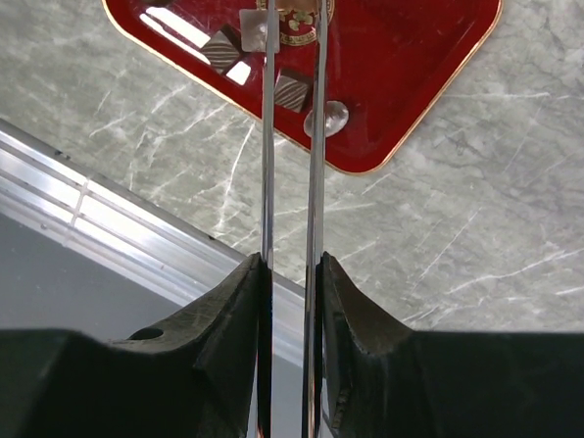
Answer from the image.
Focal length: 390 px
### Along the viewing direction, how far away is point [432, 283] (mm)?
374

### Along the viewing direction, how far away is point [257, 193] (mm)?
350

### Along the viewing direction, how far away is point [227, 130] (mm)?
325

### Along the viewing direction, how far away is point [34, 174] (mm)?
368

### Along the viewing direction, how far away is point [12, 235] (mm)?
406

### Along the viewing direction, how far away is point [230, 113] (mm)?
317

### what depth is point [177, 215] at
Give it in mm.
372

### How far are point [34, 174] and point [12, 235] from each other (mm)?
85

